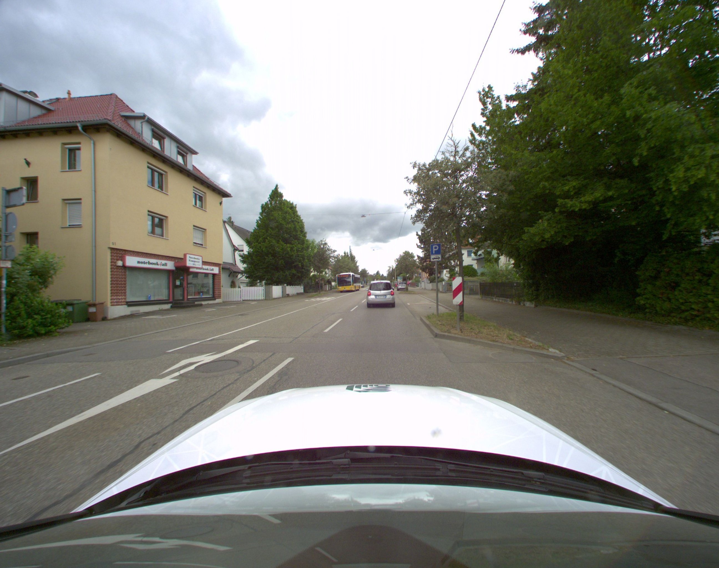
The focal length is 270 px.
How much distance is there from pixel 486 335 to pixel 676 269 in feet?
15.6

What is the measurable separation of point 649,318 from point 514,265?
24.5 feet

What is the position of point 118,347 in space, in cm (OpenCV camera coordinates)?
(-661, 174, 722)

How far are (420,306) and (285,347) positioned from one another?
10.6 m

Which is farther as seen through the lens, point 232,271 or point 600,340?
point 232,271

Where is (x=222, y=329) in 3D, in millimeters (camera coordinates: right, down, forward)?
(-4973, 1644, 9428)

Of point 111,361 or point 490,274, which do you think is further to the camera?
point 490,274

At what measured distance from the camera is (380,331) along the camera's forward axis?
8093mm

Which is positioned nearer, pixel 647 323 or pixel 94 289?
pixel 647 323

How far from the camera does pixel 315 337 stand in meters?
7.49

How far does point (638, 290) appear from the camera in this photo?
7.49 m

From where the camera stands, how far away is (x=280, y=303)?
21.0m

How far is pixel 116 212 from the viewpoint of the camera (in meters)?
13.6

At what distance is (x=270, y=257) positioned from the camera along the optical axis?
89.9ft

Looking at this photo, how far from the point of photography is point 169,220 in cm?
1699

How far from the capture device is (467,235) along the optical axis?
381 inches

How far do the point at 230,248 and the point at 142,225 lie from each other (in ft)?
66.4

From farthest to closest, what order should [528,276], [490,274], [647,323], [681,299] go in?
[490,274] > [528,276] > [647,323] > [681,299]

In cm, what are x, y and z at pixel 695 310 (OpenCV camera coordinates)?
(769, 65, 626)

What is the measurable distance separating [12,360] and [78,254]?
1025 centimetres

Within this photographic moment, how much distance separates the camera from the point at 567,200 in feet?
22.4

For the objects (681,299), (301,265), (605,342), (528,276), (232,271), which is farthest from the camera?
(232,271)

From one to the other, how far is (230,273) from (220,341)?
2976 cm
